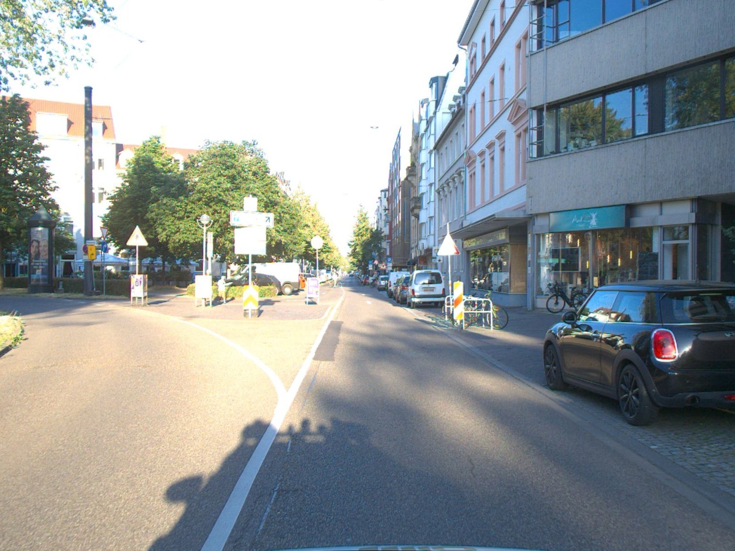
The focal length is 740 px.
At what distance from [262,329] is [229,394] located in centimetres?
1082

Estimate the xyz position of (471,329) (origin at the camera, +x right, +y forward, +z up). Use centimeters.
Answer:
(304, 2166, -150)

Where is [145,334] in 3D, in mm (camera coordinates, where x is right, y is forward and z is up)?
(-5655, 18969, -1429)

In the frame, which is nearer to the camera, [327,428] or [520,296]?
[327,428]

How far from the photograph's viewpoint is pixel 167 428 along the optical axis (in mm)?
7586

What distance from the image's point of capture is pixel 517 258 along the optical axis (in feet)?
111

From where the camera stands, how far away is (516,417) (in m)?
8.10

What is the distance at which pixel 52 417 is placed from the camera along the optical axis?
829 centimetres

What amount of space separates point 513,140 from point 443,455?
1116 inches

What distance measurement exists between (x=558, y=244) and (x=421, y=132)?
147 feet

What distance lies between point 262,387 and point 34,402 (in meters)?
2.83

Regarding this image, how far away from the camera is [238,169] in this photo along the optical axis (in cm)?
4785

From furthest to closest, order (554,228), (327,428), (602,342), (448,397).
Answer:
(554,228), (448,397), (602,342), (327,428)

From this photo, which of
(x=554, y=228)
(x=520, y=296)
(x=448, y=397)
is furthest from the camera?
(x=520, y=296)

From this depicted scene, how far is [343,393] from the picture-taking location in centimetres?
981

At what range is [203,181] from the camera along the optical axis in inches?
1832

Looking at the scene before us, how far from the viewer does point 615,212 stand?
2469cm

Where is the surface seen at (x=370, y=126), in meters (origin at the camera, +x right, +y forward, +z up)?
(0.16, 35.91, 6.85)

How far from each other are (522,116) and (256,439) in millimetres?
26544

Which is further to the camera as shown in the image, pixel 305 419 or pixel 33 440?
pixel 305 419

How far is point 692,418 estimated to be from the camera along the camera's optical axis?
803cm

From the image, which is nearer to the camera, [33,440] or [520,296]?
[33,440]

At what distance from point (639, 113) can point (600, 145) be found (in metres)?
3.97
